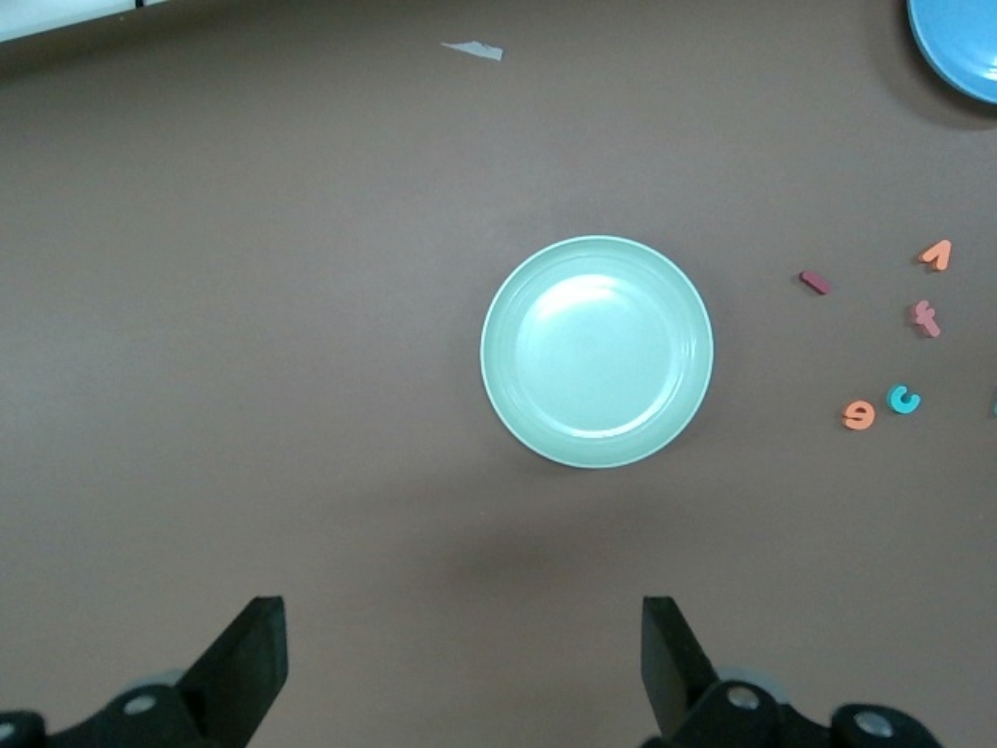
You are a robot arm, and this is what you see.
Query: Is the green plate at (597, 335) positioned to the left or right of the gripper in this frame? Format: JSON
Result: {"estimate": "right"}
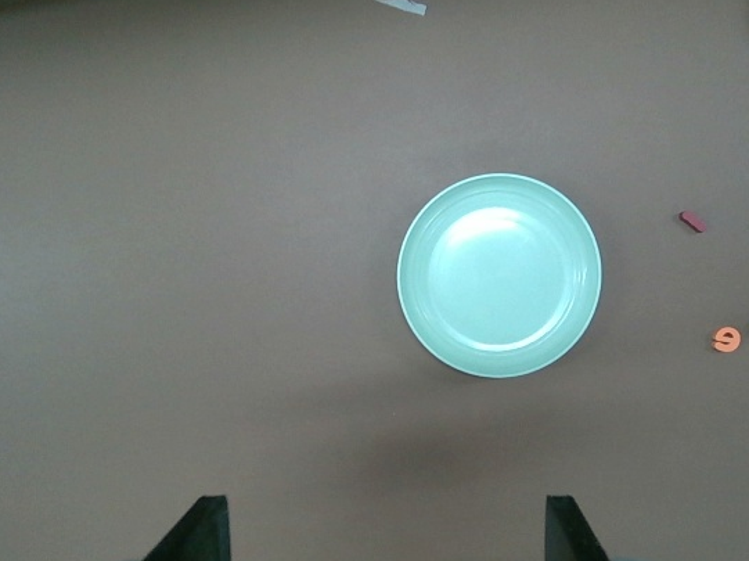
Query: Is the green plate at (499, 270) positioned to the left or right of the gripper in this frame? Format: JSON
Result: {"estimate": "right"}
